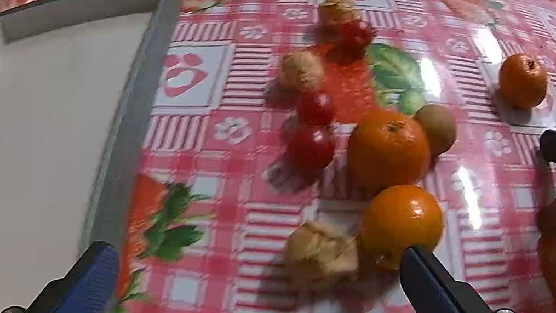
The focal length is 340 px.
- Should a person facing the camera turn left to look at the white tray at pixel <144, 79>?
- No.
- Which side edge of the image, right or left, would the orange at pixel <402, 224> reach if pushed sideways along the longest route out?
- Left.
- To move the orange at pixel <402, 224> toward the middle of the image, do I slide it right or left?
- Left.
